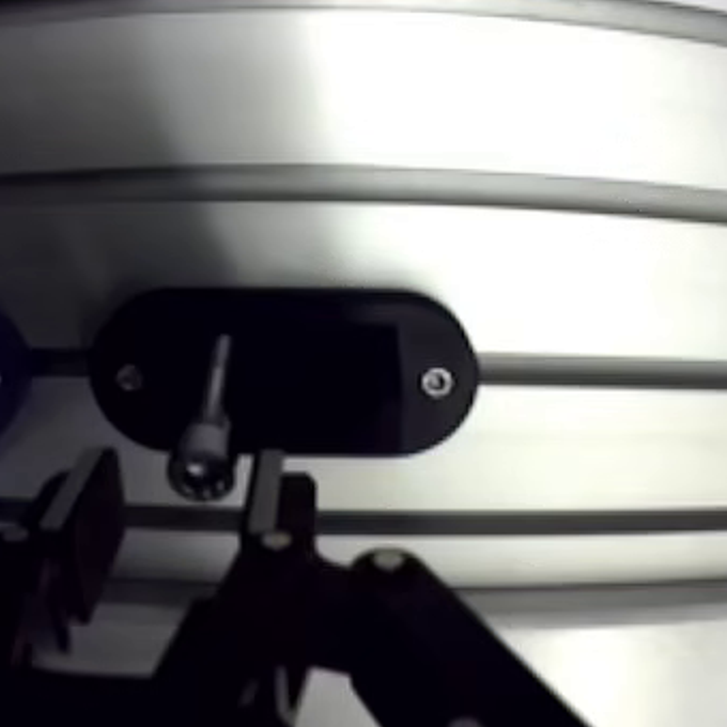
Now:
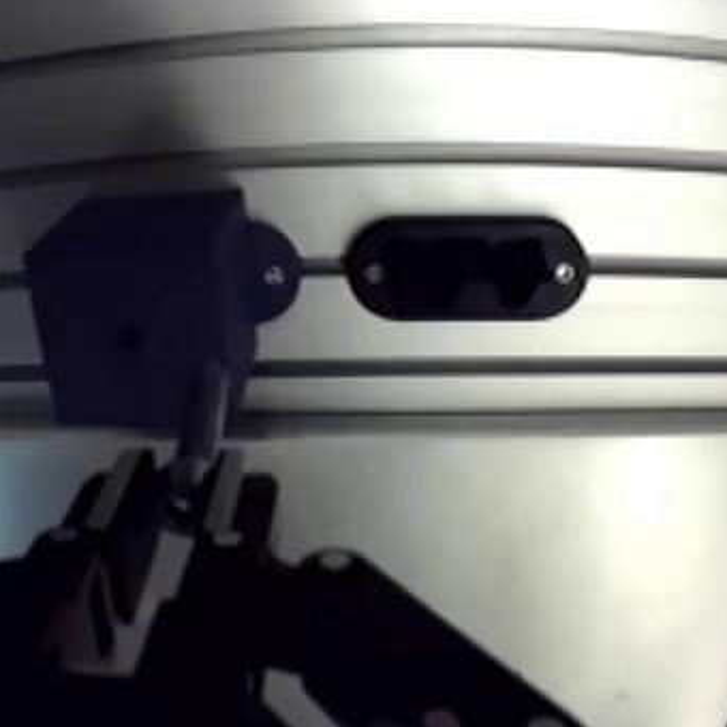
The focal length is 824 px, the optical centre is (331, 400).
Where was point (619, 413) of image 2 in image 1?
[526, 592]
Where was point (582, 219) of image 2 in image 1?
[470, 295]
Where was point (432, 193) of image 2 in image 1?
[226, 250]
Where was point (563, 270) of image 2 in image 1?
[434, 377]
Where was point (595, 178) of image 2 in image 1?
[492, 228]
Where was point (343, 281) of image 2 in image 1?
[85, 386]
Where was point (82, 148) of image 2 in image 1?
out of view
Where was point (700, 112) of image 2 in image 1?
[664, 123]
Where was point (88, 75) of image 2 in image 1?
out of view
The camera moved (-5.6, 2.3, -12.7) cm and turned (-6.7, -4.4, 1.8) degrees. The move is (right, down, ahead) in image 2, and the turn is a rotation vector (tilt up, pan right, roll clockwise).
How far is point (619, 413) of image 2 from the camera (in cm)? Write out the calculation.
Same point in image 1: (526, 592)
Lens distortion: too large to triangulate
Depth ≈ 38.2 cm
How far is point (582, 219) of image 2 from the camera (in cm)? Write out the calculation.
Same point in image 1: (470, 295)
Lens distortion: too large to triangulate
Depth ≈ 33.6 cm
